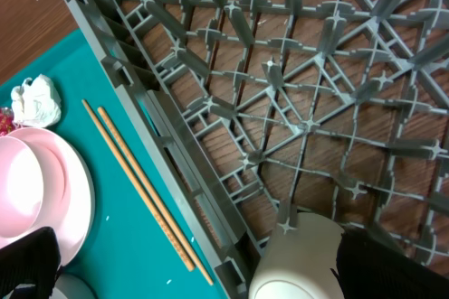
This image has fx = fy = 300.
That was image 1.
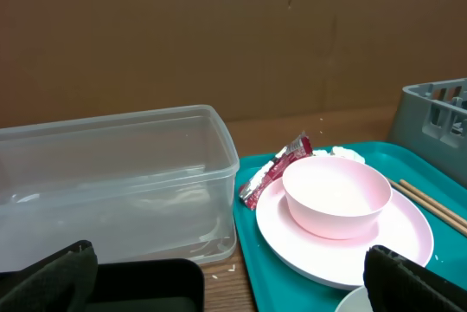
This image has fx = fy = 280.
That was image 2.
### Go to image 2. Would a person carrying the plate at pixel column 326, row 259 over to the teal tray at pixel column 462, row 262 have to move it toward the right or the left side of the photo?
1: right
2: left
1

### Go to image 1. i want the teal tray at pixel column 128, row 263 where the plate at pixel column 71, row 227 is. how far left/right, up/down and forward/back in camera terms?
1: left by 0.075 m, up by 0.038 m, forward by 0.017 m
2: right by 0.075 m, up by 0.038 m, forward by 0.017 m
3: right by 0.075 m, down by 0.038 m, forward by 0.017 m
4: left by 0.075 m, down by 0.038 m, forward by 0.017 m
1

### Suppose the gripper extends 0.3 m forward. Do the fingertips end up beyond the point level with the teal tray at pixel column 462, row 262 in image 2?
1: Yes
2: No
1

